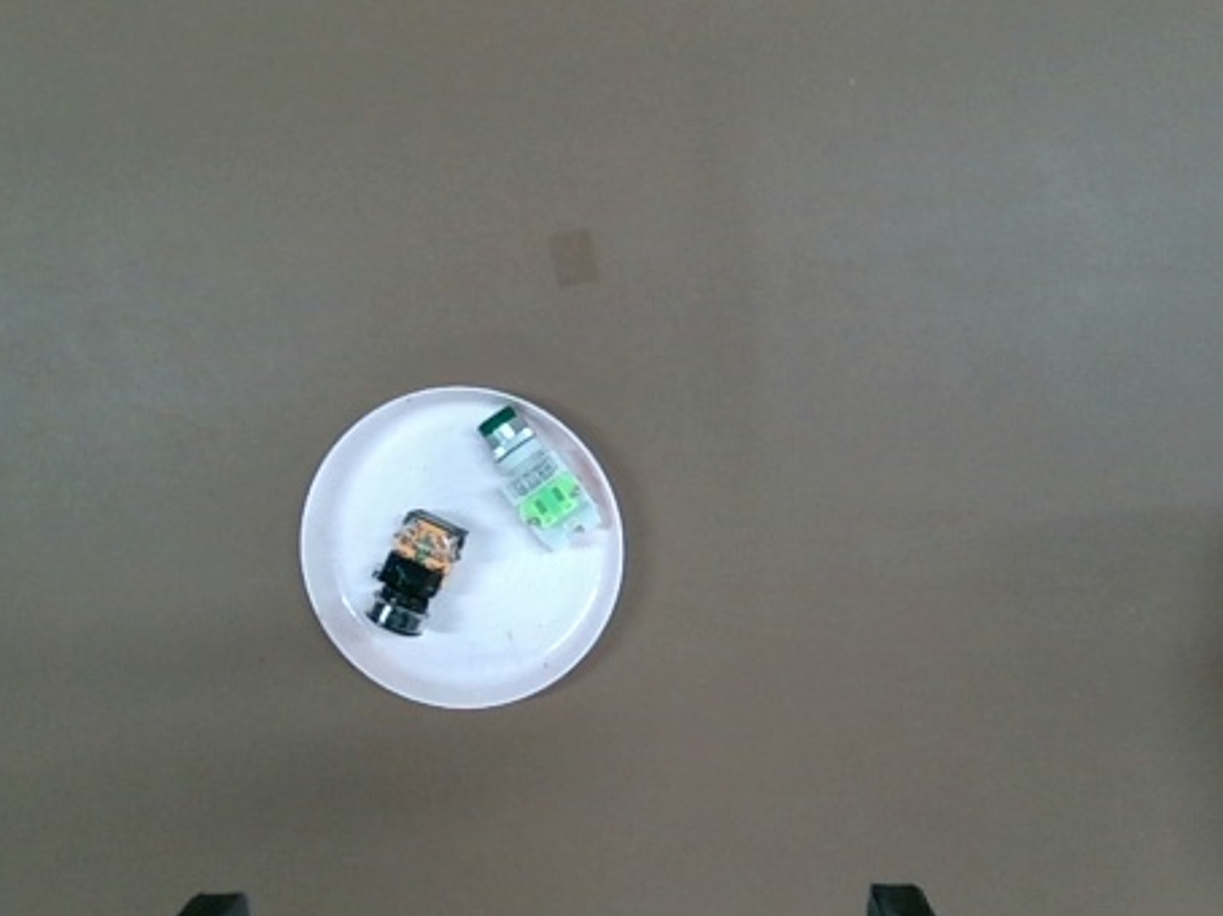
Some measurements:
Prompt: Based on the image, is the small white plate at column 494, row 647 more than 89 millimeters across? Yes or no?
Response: yes

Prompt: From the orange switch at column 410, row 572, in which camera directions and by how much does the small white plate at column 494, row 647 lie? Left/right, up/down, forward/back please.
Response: 43 millimeters to the right; 46 millimeters down; 31 millimeters forward

